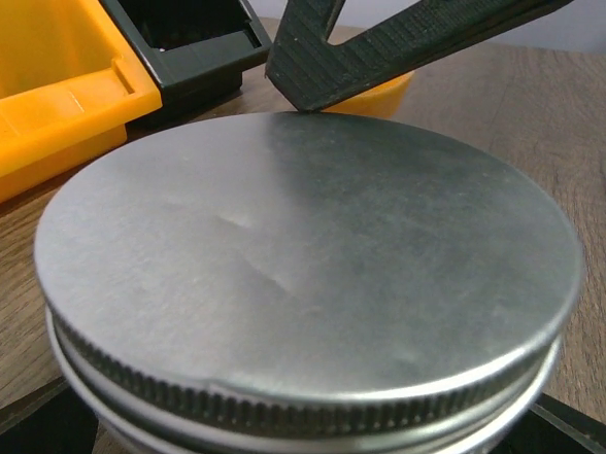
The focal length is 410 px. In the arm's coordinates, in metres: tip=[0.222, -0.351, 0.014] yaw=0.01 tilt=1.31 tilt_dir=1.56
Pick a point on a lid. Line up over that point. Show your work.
Lid: at (298, 257)
Spot straight below the gripper: (282, 397)
Gap right in the image: about -0.001 m
Gap up in the image: about -0.005 m (measured parallel to the ground, though from here the point appears above the landing spot)
Image right, in the arm's axes = (cos(yaw), sin(yaw)) = (cos(0.01), sin(0.01)) = (1.000, 0.010)
Image up, in the arm's axes = (-sin(yaw), cos(yaw)) = (-0.010, 1.000)
Move = gap right * image right + gap up * image up = -0.001 * (1.000, 0.010) + (-0.005) * (-0.010, 1.000) = (-0.001, -0.005) m
New position = tip + move = (0.222, -0.351) + (-0.001, -0.005) = (0.221, -0.356) m
Distance to move = sqrt((-0.001)^2 + (-0.005)^2) = 0.005 m
Already lined up (within 0.02 m)? 0.005 < 0.02, so yes
